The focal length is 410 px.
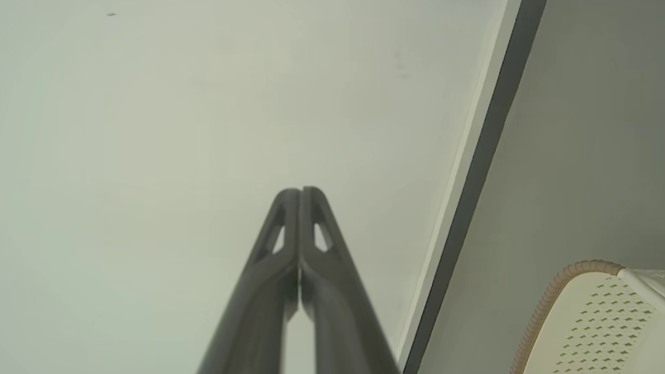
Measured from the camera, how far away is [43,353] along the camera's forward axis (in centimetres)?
61.2

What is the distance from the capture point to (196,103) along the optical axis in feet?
1.70

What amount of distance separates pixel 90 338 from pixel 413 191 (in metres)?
0.57

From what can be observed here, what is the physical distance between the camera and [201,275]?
0.63 meters

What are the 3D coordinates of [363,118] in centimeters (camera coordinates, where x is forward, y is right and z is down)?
(58.7, 4.3, -9.9)

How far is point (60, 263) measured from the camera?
558 mm

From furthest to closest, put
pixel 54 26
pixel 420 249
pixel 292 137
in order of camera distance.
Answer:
pixel 420 249, pixel 292 137, pixel 54 26

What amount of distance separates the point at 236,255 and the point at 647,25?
1.937 ft

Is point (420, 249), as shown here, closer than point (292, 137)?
No

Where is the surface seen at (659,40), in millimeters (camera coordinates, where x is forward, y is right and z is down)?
(428, 340, -153)

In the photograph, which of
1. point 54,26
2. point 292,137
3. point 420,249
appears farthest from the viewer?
point 420,249

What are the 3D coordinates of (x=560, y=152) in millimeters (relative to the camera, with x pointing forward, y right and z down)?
(528, 289, -44)

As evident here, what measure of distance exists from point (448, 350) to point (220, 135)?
1.717 feet

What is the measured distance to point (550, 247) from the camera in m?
0.54

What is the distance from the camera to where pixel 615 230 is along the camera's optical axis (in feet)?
1.52

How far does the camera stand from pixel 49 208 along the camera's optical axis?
52.2 centimetres

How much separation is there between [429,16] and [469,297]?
431 millimetres

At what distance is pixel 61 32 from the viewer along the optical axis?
0.45m

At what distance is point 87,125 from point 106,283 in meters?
0.24

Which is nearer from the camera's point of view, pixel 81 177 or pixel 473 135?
pixel 81 177

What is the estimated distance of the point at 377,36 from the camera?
54.3 centimetres

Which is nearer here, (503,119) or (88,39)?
(88,39)

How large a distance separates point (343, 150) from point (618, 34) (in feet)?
1.17
